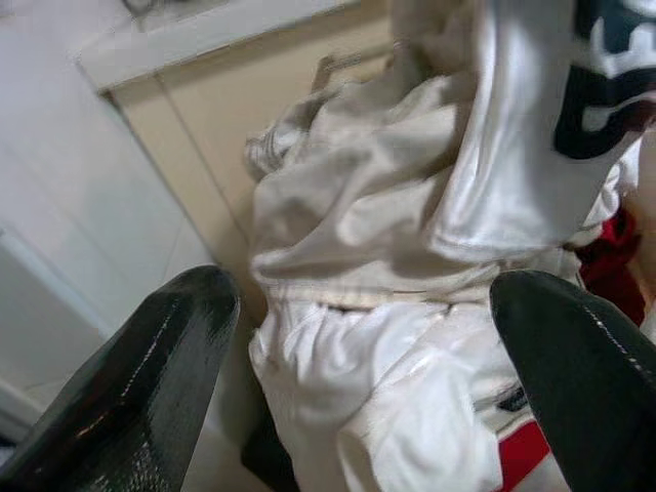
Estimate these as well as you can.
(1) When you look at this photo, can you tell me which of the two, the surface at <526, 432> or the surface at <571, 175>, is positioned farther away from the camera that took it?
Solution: surface at <571, 175>
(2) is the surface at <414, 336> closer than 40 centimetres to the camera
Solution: yes
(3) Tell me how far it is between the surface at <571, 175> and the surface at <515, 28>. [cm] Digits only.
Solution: 9.5
